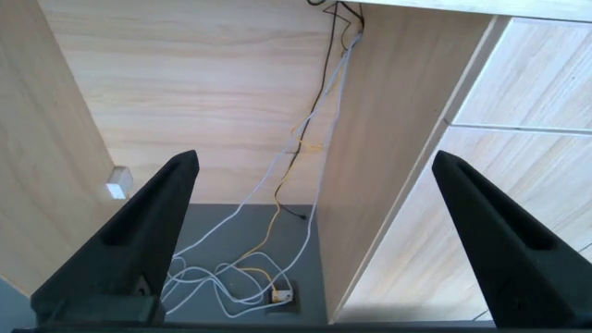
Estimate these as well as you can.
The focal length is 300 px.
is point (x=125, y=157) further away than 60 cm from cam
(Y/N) Y
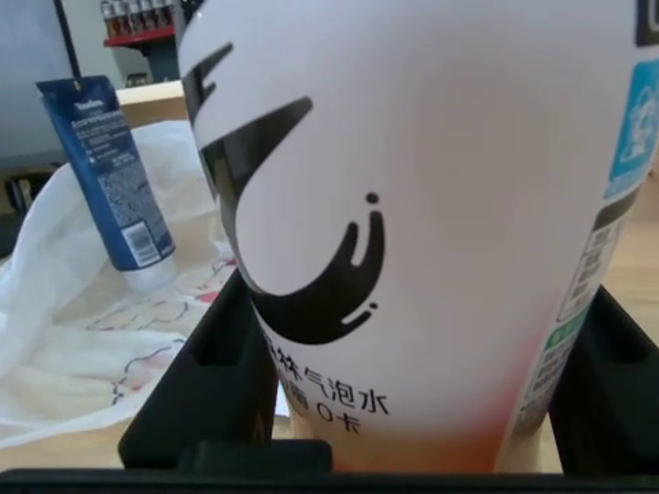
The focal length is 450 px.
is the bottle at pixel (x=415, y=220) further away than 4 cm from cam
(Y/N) Y
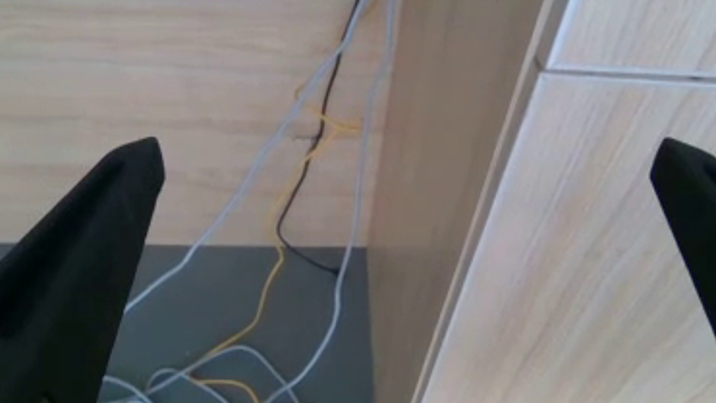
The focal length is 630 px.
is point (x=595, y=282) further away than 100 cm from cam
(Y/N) N
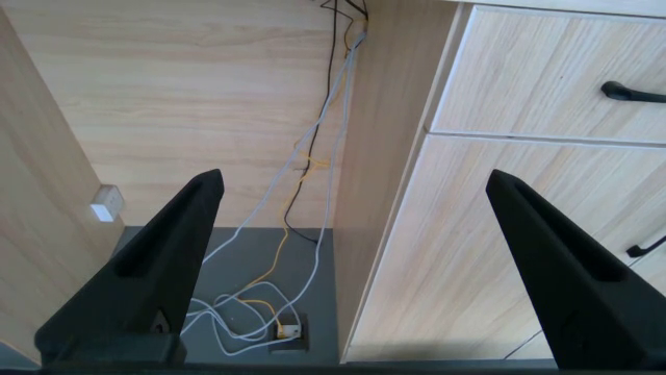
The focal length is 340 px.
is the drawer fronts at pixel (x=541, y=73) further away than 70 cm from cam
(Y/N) N
